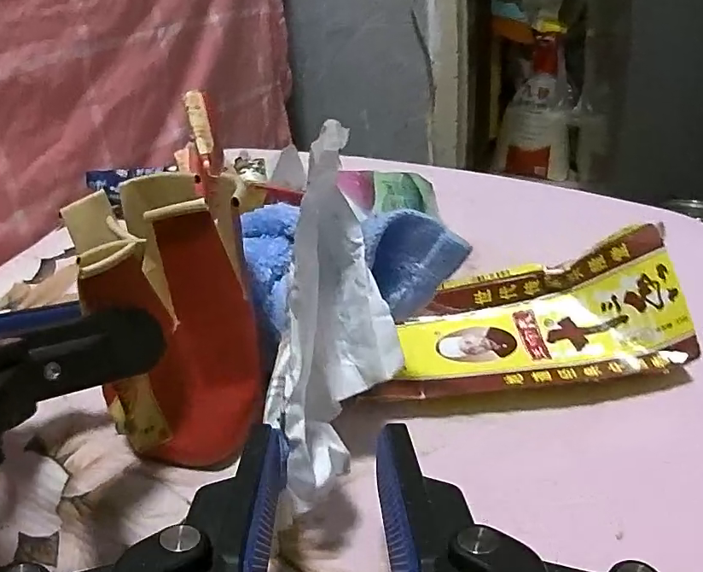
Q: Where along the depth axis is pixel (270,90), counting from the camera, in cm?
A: 67.4
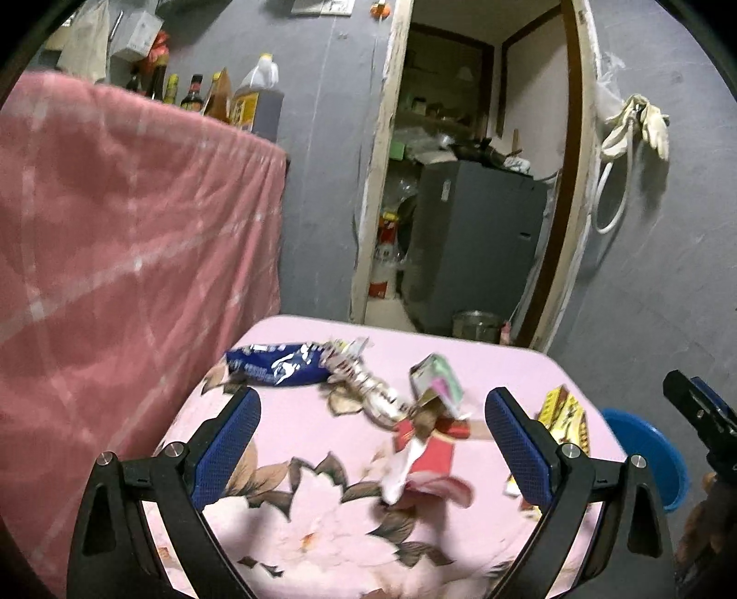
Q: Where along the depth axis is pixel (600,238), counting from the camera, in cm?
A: 74.6
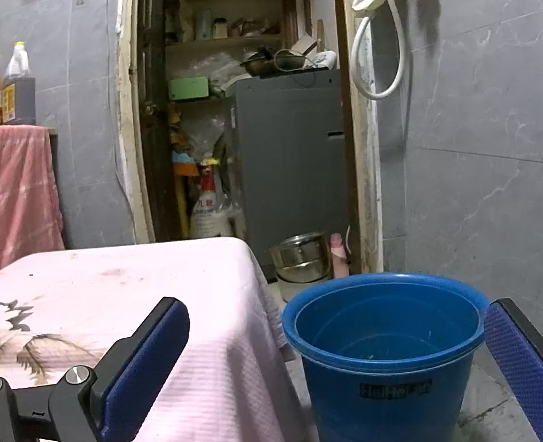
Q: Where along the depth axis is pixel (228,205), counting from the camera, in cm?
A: 196.4
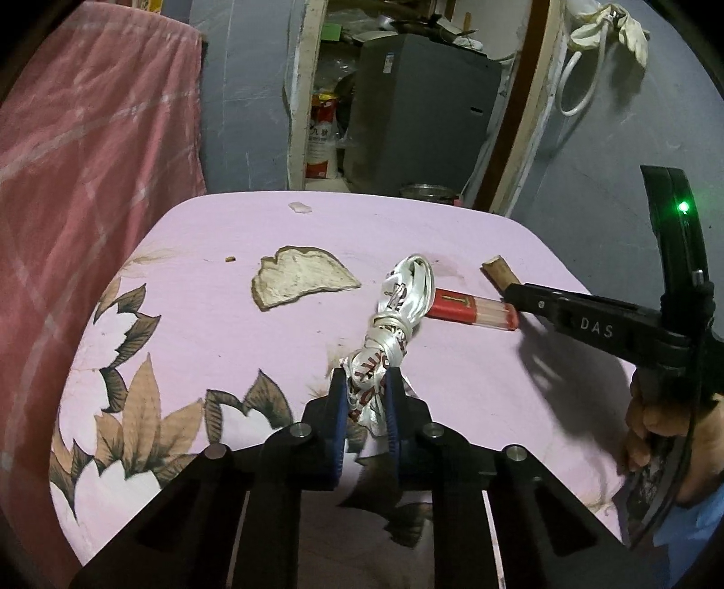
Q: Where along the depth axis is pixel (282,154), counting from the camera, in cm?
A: 58.2
